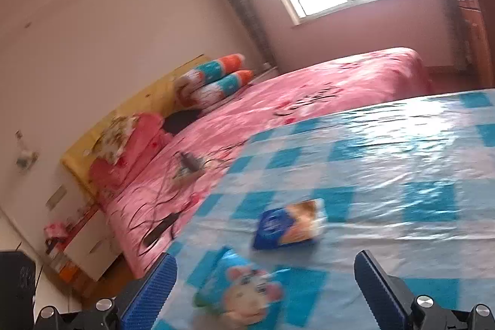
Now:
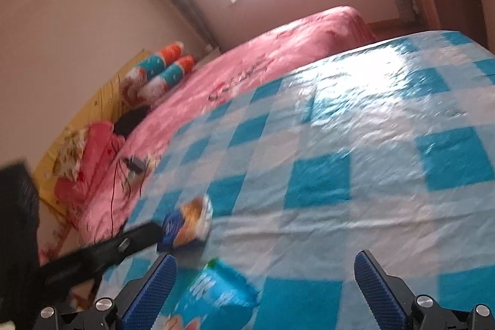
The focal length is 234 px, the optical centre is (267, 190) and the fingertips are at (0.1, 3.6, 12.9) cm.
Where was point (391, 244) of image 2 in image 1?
[490, 252]
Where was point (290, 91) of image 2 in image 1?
[379, 121]
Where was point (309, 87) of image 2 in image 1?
[400, 121]
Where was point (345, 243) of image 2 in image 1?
[458, 251]
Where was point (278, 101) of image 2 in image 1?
[370, 129]
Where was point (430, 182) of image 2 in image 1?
out of view
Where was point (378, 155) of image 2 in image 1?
[474, 187]
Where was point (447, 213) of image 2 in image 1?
out of view
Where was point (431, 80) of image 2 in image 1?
out of view
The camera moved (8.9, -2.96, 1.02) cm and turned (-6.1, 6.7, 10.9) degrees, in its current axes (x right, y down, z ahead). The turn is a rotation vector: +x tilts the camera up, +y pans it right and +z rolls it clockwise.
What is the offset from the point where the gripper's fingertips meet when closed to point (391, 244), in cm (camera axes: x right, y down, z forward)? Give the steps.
Same point in image 1: (490, 252)
Lens distortion: significant, but it mostly cancels in the depth
Without the rotation = (490, 252) rotated by (6.1, -6.7, -10.9) degrees = (445, 186)
Shift in y = 186 - 244 = -58 px
Pixels from centre = 186 - 190 = -4 px
Depth = (focal length * move down - pixels from centre * move ahead) / shift = (234 * (-2.96) - (-4) * 1.02) / (-58) = (-692.64 - (-4.08)) / (-58) = -688.56 / (-58) = 11.9 cm
Right of the camera ~ 7.2 cm
Down from the camera ~ 3.1 cm
Offset = (right, down, depth) - fingertips = (7.2, 3.1, 11.9) - (0.1, 3.6, 12.9) = (7.1, -0.5, -1.0) cm
Would closing now pinch that exact spot? no
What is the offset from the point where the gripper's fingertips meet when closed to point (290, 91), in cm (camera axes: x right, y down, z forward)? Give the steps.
Same point in image 1: (379, 121)
Lens distortion: too large to triangulate
Depth ~ 32.3 cm
Right of the camera ~ 3.4 cm
Down from the camera ~ -14.8 cm
Offset = (right, down, depth) - fingertips = (3.4, -14.8, 32.3) - (0.1, 3.6, 12.9) = (3.3, -18.4, 19.4) cm
Would closing now pinch that exact spot? no
